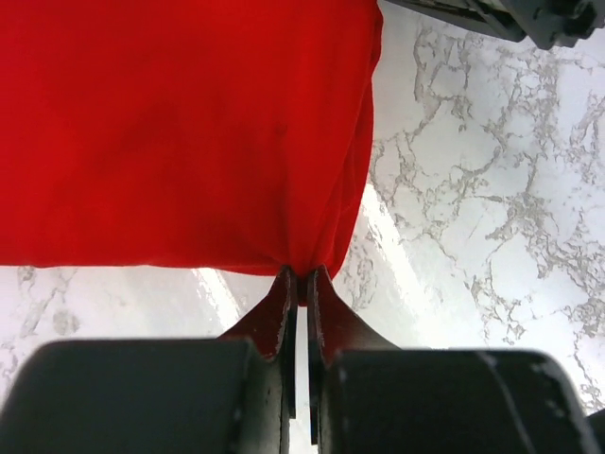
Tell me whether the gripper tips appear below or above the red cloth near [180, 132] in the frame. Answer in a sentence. The gripper tips appear below the red cloth near [180, 132] in the frame.
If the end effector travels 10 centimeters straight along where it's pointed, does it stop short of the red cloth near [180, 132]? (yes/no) No
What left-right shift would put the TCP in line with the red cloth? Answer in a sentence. In the left-right direction, the red cloth is displaced from the claw by 5.5 centimeters left.
